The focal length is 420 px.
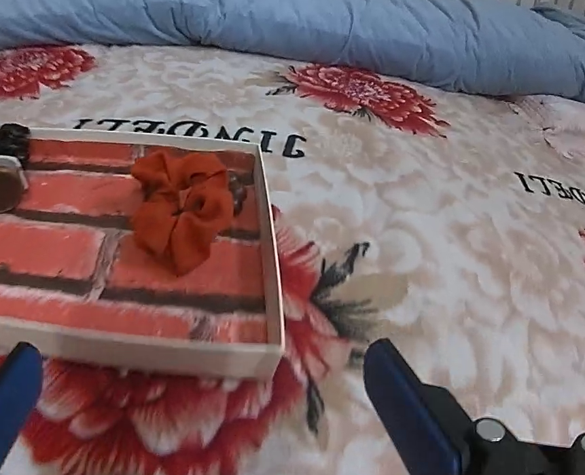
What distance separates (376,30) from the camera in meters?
0.721

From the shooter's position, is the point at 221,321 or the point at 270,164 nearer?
the point at 221,321

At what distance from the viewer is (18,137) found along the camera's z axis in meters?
0.325

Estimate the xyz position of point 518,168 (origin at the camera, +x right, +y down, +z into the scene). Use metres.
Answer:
(0.346, -0.097, 0.561)

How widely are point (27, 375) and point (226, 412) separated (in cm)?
15.6

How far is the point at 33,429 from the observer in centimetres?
18.3

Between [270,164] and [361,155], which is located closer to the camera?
[270,164]

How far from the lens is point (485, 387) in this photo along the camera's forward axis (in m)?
0.266

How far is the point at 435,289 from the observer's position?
33.5 cm

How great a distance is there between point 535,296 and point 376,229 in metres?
0.173

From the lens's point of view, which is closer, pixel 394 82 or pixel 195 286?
pixel 195 286

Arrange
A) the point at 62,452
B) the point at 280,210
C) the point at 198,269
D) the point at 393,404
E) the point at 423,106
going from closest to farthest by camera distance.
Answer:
the point at 393,404 → the point at 62,452 → the point at 198,269 → the point at 280,210 → the point at 423,106

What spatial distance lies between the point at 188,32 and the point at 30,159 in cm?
45.8

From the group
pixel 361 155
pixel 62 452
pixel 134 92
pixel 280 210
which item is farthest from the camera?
pixel 134 92

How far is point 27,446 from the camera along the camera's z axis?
174mm

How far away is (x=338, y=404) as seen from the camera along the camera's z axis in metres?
0.246

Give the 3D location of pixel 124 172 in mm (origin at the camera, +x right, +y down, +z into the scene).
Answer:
(-161, -64, 379)

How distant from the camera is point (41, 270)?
0.264 meters

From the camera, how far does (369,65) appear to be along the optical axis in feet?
2.455

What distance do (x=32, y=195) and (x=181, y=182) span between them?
149 mm

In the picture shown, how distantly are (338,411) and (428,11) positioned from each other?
0.816 meters

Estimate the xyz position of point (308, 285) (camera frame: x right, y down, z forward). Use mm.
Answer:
(13, 36, 321)

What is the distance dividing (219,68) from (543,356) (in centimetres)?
61.2
